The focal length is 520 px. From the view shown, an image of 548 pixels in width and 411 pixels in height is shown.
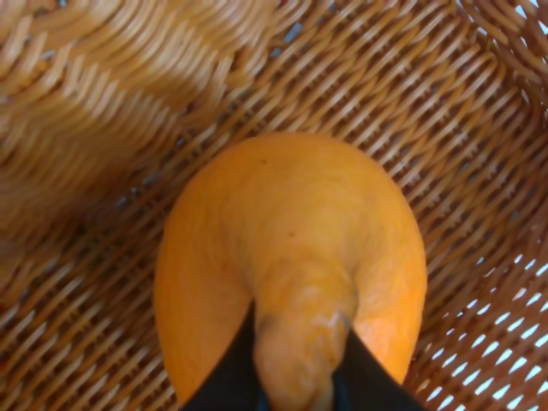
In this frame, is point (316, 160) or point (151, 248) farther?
point (151, 248)

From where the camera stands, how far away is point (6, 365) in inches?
3.59

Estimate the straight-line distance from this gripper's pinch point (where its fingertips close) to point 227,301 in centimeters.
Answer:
1.9

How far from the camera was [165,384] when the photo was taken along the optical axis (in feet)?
0.58

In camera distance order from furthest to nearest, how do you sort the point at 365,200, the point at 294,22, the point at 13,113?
the point at 294,22 > the point at 365,200 > the point at 13,113

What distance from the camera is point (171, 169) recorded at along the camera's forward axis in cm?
17.2

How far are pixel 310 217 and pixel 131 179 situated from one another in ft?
0.25

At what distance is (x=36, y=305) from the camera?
0.565 ft

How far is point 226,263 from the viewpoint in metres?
0.13

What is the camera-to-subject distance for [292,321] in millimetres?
93

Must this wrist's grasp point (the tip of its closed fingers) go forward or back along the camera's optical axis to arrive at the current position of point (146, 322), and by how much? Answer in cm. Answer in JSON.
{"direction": "forward", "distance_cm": 5.2}

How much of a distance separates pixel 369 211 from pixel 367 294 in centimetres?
2.1

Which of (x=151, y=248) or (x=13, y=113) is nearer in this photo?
(x=13, y=113)

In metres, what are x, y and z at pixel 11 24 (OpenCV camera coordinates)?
(-0.049, -0.034, 0.096)

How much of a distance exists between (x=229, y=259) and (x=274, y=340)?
0.04 metres

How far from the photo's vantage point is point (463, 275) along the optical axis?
18.5 cm

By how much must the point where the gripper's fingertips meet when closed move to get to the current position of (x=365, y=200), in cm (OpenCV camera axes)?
(1.9, -3.2, 1.1)

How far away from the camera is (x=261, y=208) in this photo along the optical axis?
0.12m

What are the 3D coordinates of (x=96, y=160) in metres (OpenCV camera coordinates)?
(-0.052, -0.014, 0.150)

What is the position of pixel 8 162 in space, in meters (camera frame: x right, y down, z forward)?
(-0.065, -0.011, 0.125)

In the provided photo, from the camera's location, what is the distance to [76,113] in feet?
0.42

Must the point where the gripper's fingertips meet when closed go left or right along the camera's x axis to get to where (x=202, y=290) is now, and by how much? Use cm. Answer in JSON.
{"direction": "left", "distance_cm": 2.3}

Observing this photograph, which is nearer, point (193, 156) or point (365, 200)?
point (365, 200)

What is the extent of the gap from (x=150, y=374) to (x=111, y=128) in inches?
3.36

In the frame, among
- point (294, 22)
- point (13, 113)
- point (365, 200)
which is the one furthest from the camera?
point (294, 22)

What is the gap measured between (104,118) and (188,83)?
2.8 centimetres

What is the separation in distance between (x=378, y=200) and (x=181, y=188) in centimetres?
6.7
